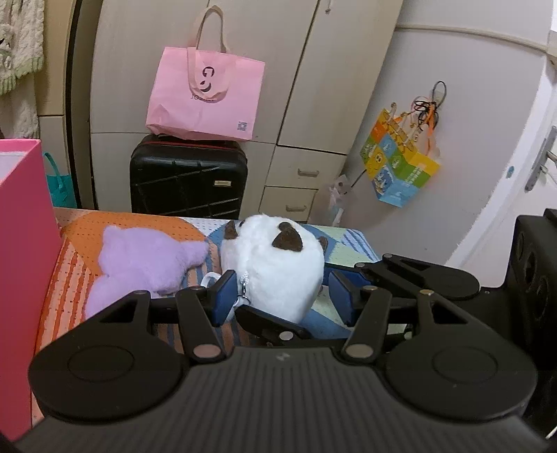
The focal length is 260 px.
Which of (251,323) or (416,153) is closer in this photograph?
(251,323)

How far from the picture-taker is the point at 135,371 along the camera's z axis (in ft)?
0.153

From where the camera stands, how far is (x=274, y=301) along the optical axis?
0.150 metres

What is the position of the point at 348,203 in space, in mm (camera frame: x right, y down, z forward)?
(296, -51, 1109)

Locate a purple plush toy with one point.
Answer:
[142,264]

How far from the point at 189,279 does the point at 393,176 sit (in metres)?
0.648

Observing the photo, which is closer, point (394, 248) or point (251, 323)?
point (251, 323)

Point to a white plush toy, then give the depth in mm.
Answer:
(274,268), 154 mm

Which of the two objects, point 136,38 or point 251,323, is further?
point 136,38

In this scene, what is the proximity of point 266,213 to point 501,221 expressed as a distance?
3.067ft

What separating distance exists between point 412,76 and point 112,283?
3.306ft

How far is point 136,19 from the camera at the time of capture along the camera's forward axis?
0.520 metres

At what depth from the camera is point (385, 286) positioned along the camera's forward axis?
0.160 meters

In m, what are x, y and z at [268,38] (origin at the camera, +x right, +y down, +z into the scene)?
(-0.039, -0.569, 0.701)

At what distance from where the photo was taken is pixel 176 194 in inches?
27.46

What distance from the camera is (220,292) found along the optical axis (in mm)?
114

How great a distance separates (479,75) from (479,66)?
0.031 metres

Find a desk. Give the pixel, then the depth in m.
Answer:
[72,268], 0.175 m

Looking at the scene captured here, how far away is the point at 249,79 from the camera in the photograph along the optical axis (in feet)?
2.243

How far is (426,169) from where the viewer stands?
2.120 ft
